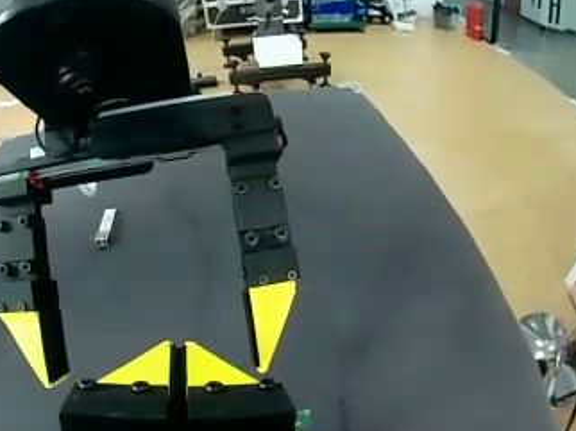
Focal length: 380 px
[request] Can you tell if the optical modules at (x=106, y=224) is closer to the camera than the spot at (x=278, y=63)? Answer yes or no.
[reply] yes
[request] Can you tell if the spot at (x=446, y=135) is closer to the camera than the spot at (x=188, y=335)? Answer yes or no.
[reply] no
[request] Can you tell if the spot at (x=31, y=74) is closer to the camera than the spot at (x=342, y=68)? Answer yes or no.
[reply] yes
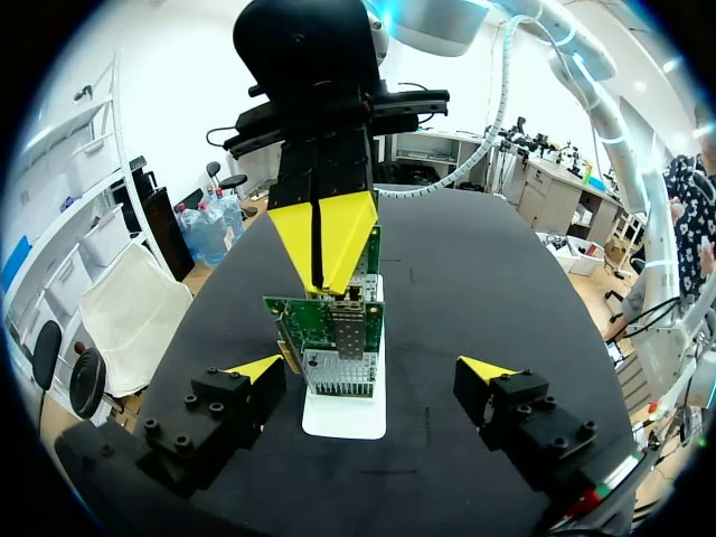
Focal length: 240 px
[request] Can you tell if the boards at (x=329, y=333) is closer to the camera than the spot at (x=425, y=442)? Answer yes or no.
[reply] yes
[request] Can you tell if the spot at (x=529, y=173) is closer to the camera than the holder at (x=345, y=415)? Answer yes or no.
[reply] no
[request] Can you tell if the spot at (x=346, y=195) is closer to the camera than the spot at (x=363, y=384)? Answer yes or no.
[reply] yes
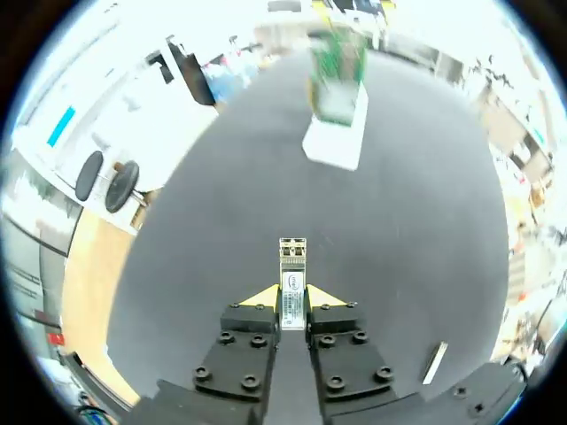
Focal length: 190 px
[request] Can you tell if the spot at (x=198, y=96) is closer to the camera than the spot at (x=164, y=319)? Answer yes or no.
[reply] no
[request] Can you tell if the small silver optical module at (x=292, y=260) is closer to the camera than the spot at (x=261, y=312)? Answer yes or no.
[reply] no
[request] Can you tell if the spot at (x=284, y=320) is closer to the camera than the spot at (x=416, y=204)? Answer yes or no.
[reply] yes
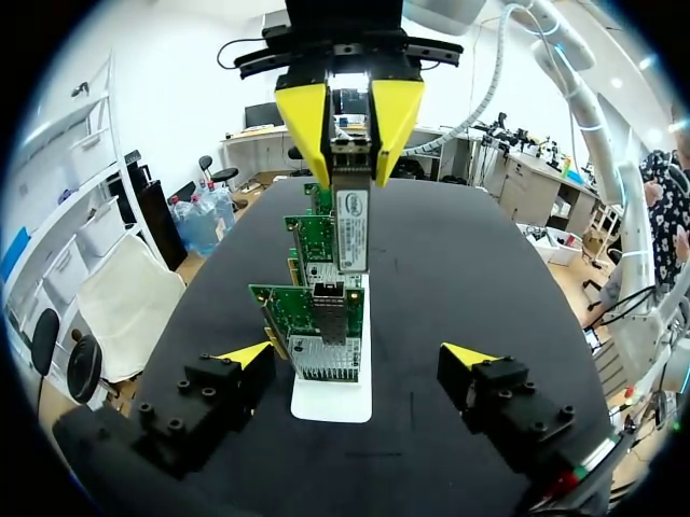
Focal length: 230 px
[request] Can you tell if the silver optical module at (x=350, y=221) is closer to the camera than the spot at (x=535, y=310)? Answer yes or no.
[reply] yes
[request] Can you tell if the spot at (x=277, y=116) is closer to the camera than the spot at (x=284, y=421)? Answer yes or no.
[reply] no
[request] Can you tell if the spot at (x=184, y=235) is closer to the camera than the spot at (x=443, y=449)? Answer yes or no.
[reply] no
